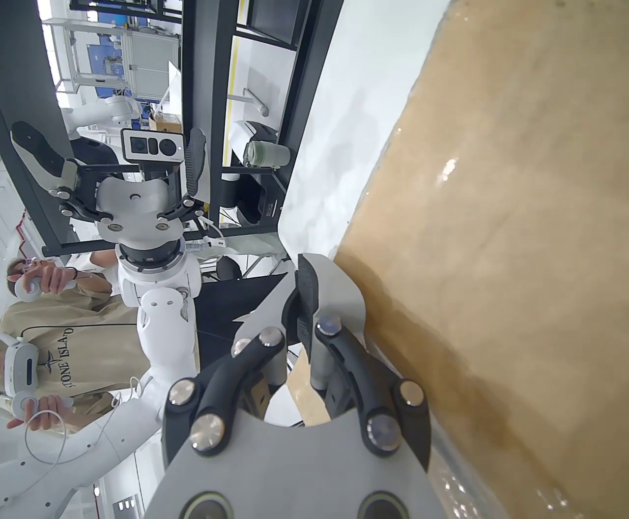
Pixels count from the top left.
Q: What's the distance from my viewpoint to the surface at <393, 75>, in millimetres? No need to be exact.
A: 244 millimetres
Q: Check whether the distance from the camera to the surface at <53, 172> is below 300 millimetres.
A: Yes
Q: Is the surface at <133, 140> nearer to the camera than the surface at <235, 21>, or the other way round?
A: The surface at <133, 140>
